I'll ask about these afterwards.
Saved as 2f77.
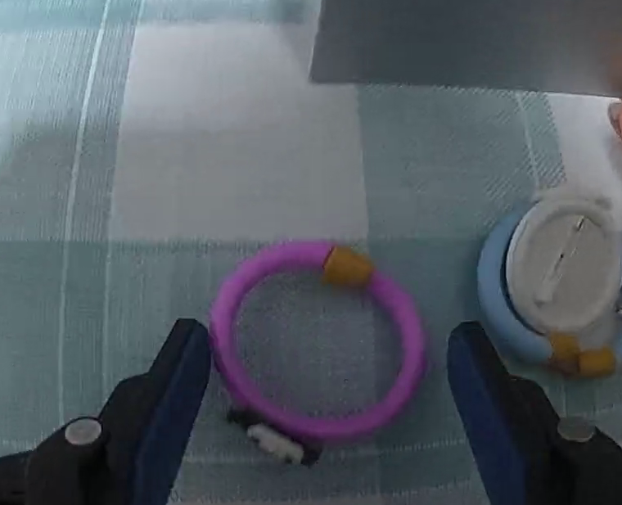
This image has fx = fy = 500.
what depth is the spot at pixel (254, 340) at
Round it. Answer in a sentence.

The spot at pixel (254, 340) lies at roughly 5 inches from the camera.

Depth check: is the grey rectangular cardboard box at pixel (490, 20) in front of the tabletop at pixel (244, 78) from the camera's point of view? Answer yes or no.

Yes

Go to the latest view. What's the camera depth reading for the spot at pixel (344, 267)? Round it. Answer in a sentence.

The range from the camera to the spot at pixel (344, 267) is 5 inches.

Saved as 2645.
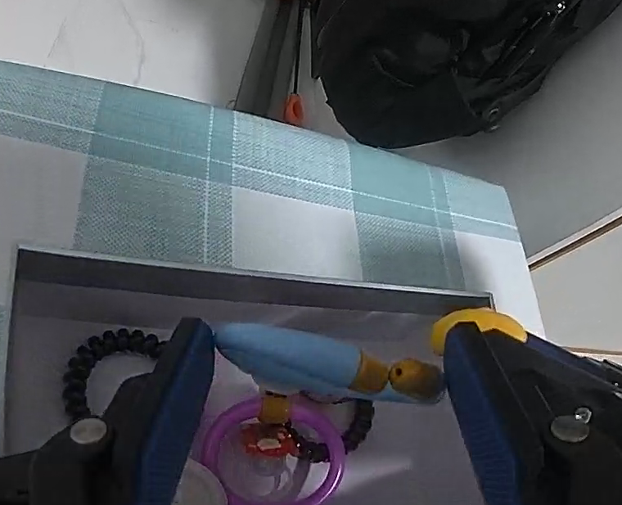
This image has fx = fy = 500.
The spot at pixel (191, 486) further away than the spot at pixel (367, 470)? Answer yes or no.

No

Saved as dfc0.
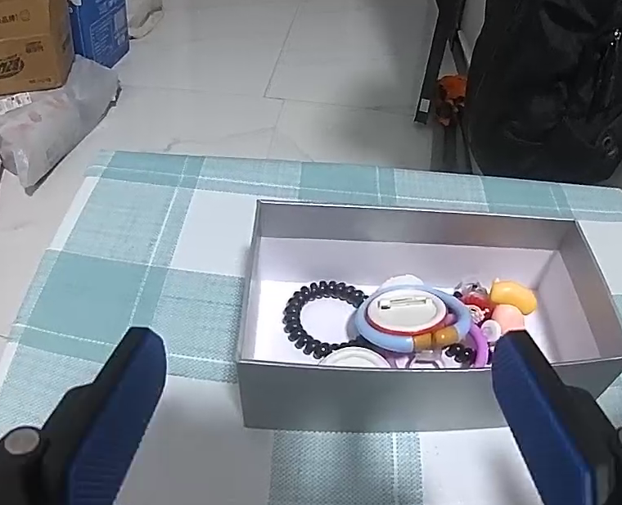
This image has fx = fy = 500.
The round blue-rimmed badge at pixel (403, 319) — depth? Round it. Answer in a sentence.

The estimated depth of the round blue-rimmed badge at pixel (403, 319) from the camera is 10 inches.

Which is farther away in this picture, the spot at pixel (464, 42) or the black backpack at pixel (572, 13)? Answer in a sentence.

From the camera's viewpoint, the farther of the spot at pixel (464, 42) and the black backpack at pixel (572, 13) is the spot at pixel (464, 42).

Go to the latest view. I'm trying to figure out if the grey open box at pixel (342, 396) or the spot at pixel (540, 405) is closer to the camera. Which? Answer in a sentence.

The grey open box at pixel (342, 396) and the spot at pixel (540, 405) differ in depth, and the closer of them is the spot at pixel (540, 405).

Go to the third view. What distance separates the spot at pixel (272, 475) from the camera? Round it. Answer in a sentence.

Along the camera's viewing axis, the spot at pixel (272, 475) is 9 inches out.

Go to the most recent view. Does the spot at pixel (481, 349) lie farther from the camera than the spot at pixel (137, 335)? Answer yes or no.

Yes

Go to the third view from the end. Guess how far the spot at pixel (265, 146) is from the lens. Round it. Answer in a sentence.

Judging by eye, the spot at pixel (265, 146) is 6 inches from the camera.

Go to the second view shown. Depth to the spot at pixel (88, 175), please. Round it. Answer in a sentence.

Seen from the camera, the spot at pixel (88, 175) lies at a depth of 8 inches.

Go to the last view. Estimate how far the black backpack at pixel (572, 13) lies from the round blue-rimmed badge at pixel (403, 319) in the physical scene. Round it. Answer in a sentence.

The black backpack at pixel (572, 13) lies at a distance from the round blue-rimmed badge at pixel (403, 319) of about 14 inches.

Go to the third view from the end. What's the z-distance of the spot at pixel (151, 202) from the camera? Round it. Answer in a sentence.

The range from the camera to the spot at pixel (151, 202) is 5 inches.

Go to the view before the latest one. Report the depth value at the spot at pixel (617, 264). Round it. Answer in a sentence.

The distance between the lens and the spot at pixel (617, 264) is 18 inches.

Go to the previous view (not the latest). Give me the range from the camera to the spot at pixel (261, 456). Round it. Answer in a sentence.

From where the picture was taken, the spot at pixel (261, 456) is about 7 inches away.

